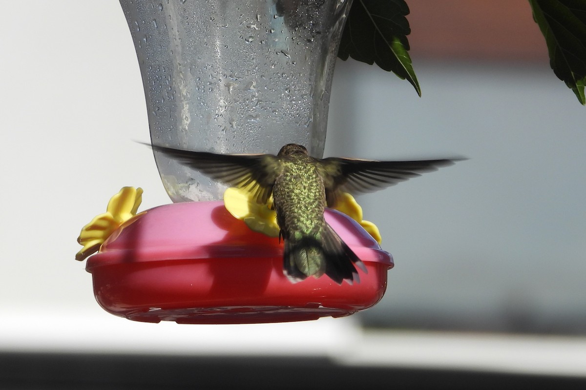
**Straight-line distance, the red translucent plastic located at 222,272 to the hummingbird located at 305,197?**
They're about 5.2 centimeters apart.

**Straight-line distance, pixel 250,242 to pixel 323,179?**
They're about 5.7 centimeters apart.

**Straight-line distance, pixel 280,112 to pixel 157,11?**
They're about 6.7 centimeters apart.

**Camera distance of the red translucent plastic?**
The depth is 38.6 centimeters.

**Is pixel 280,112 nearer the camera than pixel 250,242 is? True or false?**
false

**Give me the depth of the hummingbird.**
About 42.0 centimeters from the camera.

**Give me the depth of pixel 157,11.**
Approximately 47.1 centimeters.

